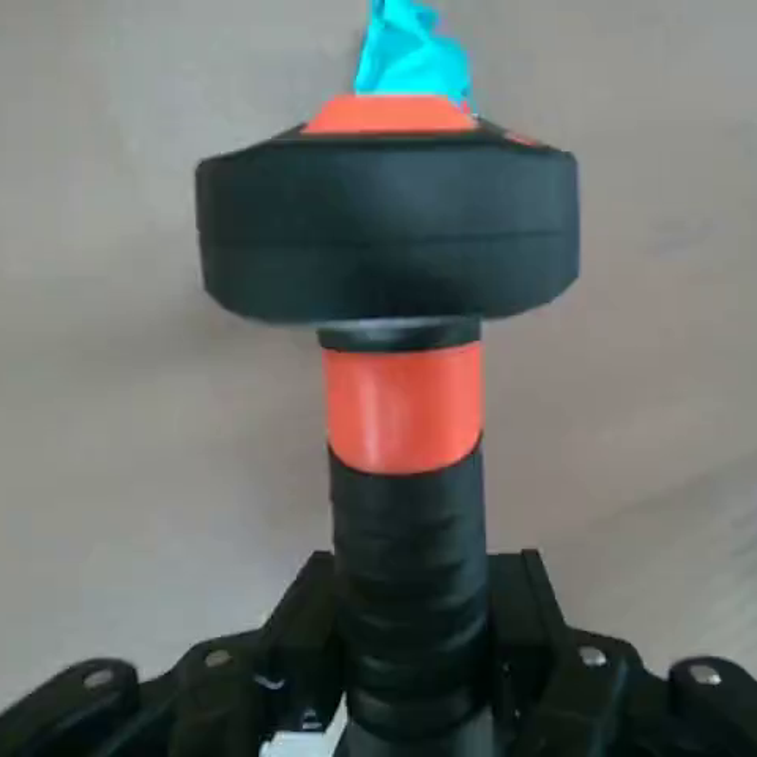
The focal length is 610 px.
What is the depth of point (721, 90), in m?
0.28
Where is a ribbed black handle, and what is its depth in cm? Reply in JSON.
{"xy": [409, 532], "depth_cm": 9.8}
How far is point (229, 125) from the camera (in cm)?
23.4
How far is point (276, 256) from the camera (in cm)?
7.6
